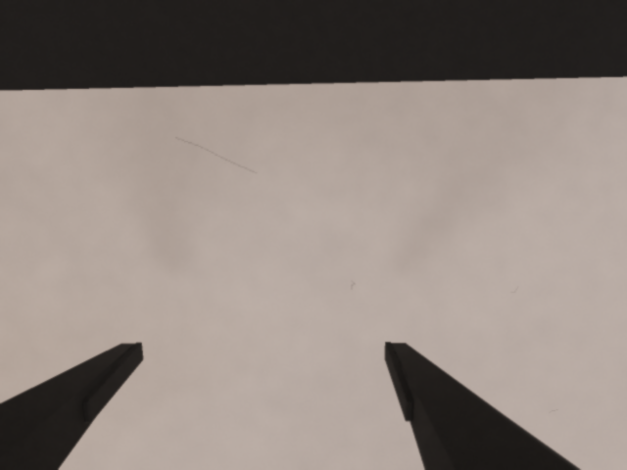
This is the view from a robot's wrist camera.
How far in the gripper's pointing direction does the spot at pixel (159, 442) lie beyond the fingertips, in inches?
approximately 1.1 inches

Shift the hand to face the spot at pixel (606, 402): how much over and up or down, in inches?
right 5.0 inches and down 1.4 inches

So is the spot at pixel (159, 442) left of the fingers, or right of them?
left

